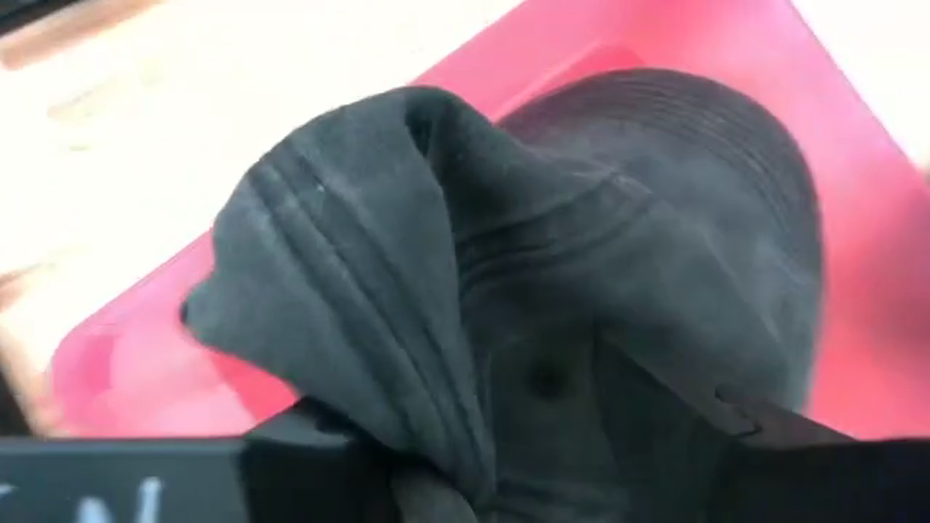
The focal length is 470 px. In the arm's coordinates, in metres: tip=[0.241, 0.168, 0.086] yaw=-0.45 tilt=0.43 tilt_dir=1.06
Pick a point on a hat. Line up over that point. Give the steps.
Hat: at (422, 291)
Where the gripper would land: (512, 347)
Offset right in the picture: about -0.018 m
Offset up in the picture: about 0.012 m
Picture right, in the arm's axes = (cos(yaw), sin(yaw)) = (cos(-0.45), sin(-0.45)) = (0.900, -0.435)
Picture up, in the arm's axes = (-sin(yaw), cos(yaw)) = (0.435, 0.900)
Move = offset right * picture right + offset up * picture up = -0.018 * (0.900, -0.435) + 0.012 * (0.435, 0.900) = (-0.011, 0.019) m
Target = tip + move = (0.241, 0.168) + (-0.011, 0.019) = (0.230, 0.187) m
Length of the move = sqrt((-0.011)^2 + 0.019^2) = 0.022 m
Lined up already (within 0.02 m)? 0.022 >= 0.02, so no
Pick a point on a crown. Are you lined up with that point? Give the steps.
Crown: at (442, 435)
Where the gripper would land: (512, 347)
Offset right in the picture: about -0.014 m
Offset up in the picture: about -0.009 m
Picture right, in the arm's axes = (cos(yaw), sin(yaw)) = (cos(-0.45), sin(-0.45)) = (0.900, -0.435)
Picture up, in the arm's axes = (-sin(yaw), cos(yaw)) = (0.435, 0.900)
Move = offset right * picture right + offset up * picture up = -0.014 * (0.900, -0.435) + (-0.009) * (0.435, 0.900) = (-0.017, -0.002) m
Target = tip + move = (0.241, 0.168) + (-0.017, -0.002) = (0.224, 0.166) m
Length of the move = sqrt((-0.017)^2 + (-0.002)^2) = 0.017 m
Lined up (within 0.02 m)? 0.017 < 0.02, so yes
